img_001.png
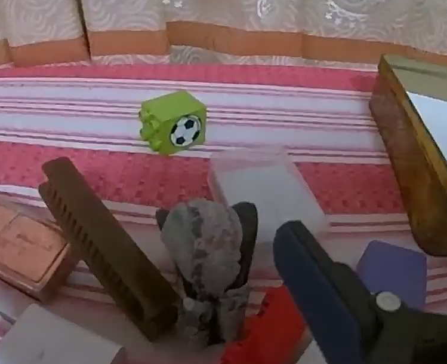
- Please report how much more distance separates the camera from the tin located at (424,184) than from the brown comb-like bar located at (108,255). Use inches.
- Close to 2.4 in.
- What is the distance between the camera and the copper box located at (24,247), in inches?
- It's roughly 6.5 in from the lens.
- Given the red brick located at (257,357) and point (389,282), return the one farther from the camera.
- point (389,282)
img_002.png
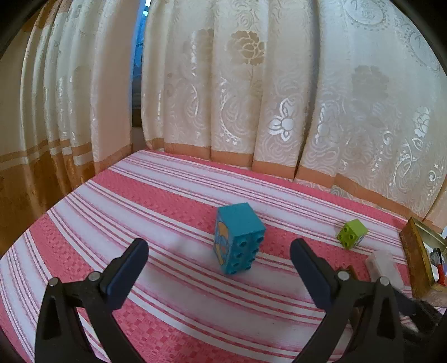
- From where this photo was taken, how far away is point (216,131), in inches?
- Somewhere near 13.5 in.
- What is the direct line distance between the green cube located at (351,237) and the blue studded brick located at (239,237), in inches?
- roughly 7.3 in
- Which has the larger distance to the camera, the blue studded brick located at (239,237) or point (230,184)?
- Point (230,184) is further away.
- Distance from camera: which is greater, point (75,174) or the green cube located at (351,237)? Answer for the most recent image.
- I think point (75,174).
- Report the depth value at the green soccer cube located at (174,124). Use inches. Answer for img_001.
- That's 9.9 in.
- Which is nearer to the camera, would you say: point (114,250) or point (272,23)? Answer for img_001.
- That would be point (114,250).
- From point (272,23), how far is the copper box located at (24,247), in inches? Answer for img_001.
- That's roughly 12.9 in.
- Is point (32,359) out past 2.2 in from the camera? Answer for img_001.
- yes
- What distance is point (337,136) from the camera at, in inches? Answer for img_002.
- The depth is 9.8 in.
